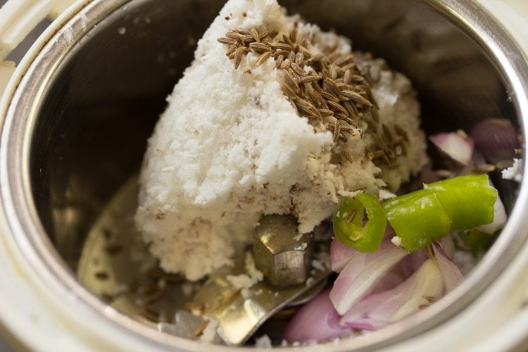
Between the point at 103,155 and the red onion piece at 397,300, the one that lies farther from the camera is the point at 103,155.
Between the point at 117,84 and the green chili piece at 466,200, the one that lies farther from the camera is the point at 117,84.
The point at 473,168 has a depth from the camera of 17.6 cm.
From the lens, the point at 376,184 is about 16.5 cm away.
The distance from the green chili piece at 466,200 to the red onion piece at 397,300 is 2.3 cm.
